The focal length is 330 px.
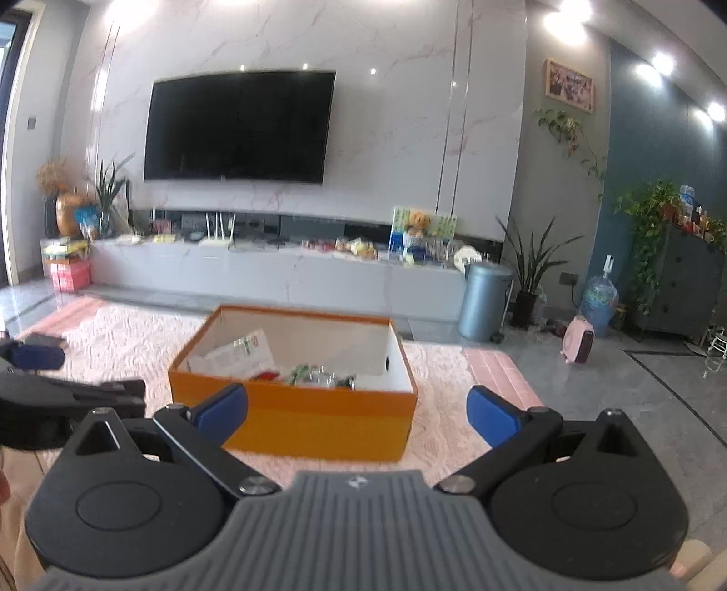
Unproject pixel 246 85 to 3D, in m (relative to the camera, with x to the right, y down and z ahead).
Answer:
(-0.669, -1.314, 1.644)

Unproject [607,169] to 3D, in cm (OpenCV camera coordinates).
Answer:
(182.1, -99.5, 184.6)

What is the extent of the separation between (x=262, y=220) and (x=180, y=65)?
129.8 cm

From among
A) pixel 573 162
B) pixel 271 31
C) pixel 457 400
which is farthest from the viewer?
pixel 573 162

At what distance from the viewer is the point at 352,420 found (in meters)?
0.385

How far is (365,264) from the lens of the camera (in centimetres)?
188.8

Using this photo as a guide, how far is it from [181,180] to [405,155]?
1.420m

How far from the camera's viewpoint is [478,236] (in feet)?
6.870

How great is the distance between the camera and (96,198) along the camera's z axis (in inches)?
74.32

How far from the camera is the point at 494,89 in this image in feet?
5.649

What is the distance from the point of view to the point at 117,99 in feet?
5.439

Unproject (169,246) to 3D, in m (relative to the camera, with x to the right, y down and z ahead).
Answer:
(-1.150, -0.361, 1.827)

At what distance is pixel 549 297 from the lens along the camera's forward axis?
2241 mm

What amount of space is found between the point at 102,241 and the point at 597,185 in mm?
3515

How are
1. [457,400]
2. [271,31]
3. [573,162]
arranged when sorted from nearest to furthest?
[457,400] → [271,31] → [573,162]

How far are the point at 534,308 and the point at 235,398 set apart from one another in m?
2.256

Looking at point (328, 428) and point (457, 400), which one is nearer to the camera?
point (328, 428)

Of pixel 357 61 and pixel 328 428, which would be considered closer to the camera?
pixel 328 428

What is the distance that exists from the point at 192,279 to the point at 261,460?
5.876 feet

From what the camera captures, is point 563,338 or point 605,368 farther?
point 563,338

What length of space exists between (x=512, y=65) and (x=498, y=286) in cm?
149.5

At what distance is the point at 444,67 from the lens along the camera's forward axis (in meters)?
1.683

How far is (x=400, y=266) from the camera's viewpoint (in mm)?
1888
